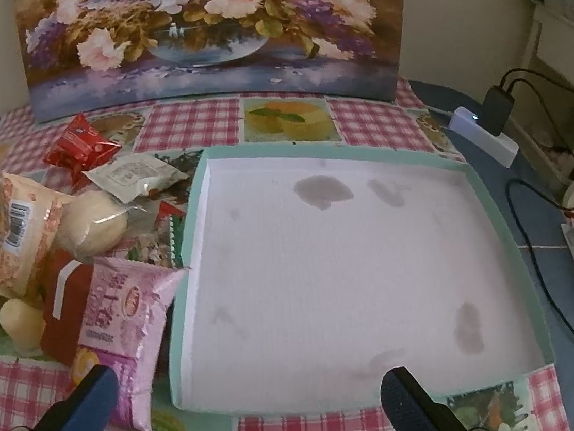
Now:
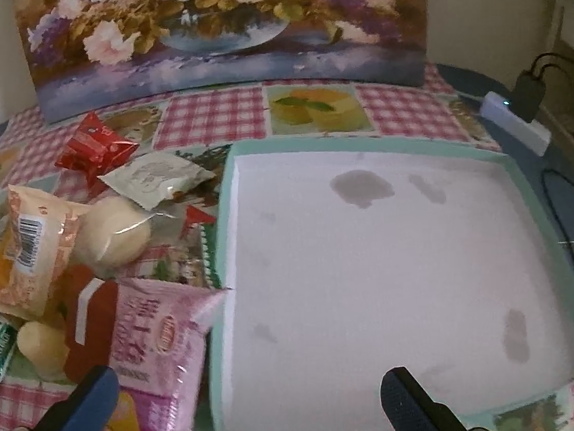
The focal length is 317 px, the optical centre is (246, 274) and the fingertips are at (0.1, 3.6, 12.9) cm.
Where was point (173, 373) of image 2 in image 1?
[135, 336]
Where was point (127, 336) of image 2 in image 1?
[98, 304]
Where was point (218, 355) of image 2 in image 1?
[179, 331]
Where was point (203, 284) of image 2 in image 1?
[168, 265]
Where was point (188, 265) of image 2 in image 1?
[156, 249]
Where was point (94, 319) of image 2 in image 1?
[70, 295]
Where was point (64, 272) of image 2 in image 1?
[46, 255]
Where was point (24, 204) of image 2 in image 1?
[16, 190]
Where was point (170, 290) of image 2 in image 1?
[138, 268]
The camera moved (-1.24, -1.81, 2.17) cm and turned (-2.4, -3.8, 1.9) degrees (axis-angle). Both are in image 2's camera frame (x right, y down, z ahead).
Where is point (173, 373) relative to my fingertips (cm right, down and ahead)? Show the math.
Match in image 1: (135, 336)
Lens distortion: small
Without the rotation = (135, 336) rotated by (2.4, 3.8, -1.9) degrees = (161, 324)
Parallax in y = 324 - 373 = -49 px
Pixels from centre = 324 - 274 = 50 px
Depth = (focal length · move down - pixels from centre · move ahead) / parallax = (317 · (-1.81) - 50 · 2.17) / (-49) = (-573.77 - 108.5) / (-49) = -682.27 / (-49) = 13.9 cm
Right of the camera ≈ -3.4 cm
Down from the camera ≈ 4.6 cm
Offset = (right, down, depth) - fingertips = (-3.4, 4.6, 13.9) - (0.1, 3.6, 12.9) = (-3.5, 1.0, 1.0) cm
Is that point where the fingertips would close? maybe
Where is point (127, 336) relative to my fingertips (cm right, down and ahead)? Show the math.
Match in image 1: (98, 304)
Lens distortion: noticeable, but triangulation still works here
Without the rotation = (98, 304) rotated by (2.4, 3.8, -1.9) degrees = (124, 294)
Parallax in y = 294 - 336 = -42 px
Pixels from centre = 294 - 274 = 20 px
Depth = (focal length · move down - pixels from centre · move ahead) / parallax = (317 · (-1.81) - 20 · 2.17) / (-42) = (-573.77 - 43.4) / (-42) = -617.17 / (-42) = 14.7 cm
Right of the camera ≈ -5.9 cm
Down from the camera ≈ 3.1 cm
Offset = (right, down, depth) - fingertips = (-5.9, 3.1, 14.7) - (0.1, 3.6, 12.9) = (-6.0, -0.5, 1.8) cm
Is that point where the fingertips would close? no
